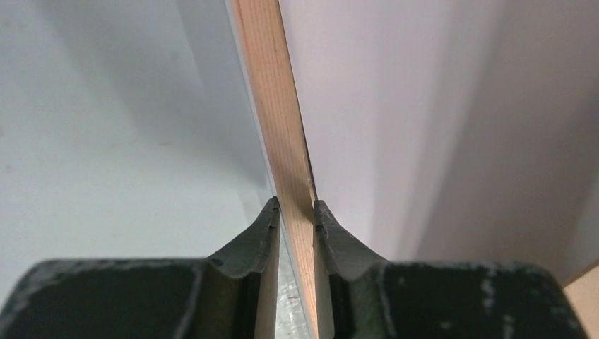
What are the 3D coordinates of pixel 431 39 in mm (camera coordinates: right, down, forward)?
(61, -61, 142)

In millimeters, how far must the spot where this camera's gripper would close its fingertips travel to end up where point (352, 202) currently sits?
40

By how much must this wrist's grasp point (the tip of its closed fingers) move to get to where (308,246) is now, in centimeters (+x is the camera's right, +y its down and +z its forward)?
(0.5, 1.9, 0.2)

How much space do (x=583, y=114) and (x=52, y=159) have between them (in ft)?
0.970

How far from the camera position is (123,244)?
0.480 ft

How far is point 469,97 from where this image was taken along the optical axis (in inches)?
6.43

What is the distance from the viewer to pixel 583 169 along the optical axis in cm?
23.0

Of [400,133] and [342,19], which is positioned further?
[400,133]

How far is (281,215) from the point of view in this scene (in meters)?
0.141

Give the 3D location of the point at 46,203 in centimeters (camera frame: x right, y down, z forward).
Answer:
(-10.8, 1.4, 12.7)

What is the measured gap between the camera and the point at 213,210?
152mm

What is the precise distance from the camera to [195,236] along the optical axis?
156 millimetres

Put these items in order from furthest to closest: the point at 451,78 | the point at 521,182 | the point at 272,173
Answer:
the point at 521,182, the point at 451,78, the point at 272,173

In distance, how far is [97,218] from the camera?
137 mm

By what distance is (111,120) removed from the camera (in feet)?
0.396

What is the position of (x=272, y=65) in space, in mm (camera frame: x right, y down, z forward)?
(-11, -39, 114)

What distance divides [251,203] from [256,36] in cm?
8.1

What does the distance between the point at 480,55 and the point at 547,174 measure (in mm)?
126

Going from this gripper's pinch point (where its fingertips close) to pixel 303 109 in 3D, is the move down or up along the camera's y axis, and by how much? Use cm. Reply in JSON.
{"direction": "up", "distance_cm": 4.7}

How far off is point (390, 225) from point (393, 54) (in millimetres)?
103

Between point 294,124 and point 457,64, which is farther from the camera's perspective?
point 457,64

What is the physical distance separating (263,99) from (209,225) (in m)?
0.074

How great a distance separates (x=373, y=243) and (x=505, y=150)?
0.102 m

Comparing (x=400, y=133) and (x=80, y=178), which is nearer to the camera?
(x=80, y=178)

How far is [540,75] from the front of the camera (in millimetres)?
171

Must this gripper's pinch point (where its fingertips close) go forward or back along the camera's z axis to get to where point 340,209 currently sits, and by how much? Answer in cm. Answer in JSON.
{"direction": "forward", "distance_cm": 2.6}

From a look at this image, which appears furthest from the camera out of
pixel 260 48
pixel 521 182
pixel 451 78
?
pixel 521 182
